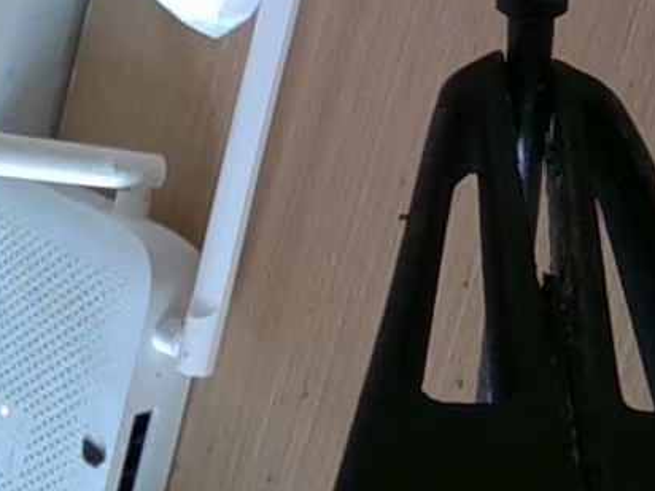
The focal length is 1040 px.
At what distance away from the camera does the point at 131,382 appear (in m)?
0.420

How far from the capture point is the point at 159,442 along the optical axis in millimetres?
440

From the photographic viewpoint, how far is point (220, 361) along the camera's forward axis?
0.430 meters

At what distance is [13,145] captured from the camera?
0.397 metres

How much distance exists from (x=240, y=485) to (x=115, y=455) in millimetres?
51

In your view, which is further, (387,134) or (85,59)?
(85,59)

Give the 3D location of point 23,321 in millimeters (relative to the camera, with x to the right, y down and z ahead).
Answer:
(-127, 31, 461)

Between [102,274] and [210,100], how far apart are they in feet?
0.267

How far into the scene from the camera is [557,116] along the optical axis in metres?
0.119

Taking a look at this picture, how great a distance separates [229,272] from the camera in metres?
0.406

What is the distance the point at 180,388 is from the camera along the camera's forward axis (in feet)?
1.426

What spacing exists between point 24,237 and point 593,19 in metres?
0.262

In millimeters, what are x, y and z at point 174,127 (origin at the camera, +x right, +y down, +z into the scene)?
(-62, -50, 436)

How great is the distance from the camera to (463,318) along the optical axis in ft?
1.146

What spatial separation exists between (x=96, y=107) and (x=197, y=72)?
6.5 cm
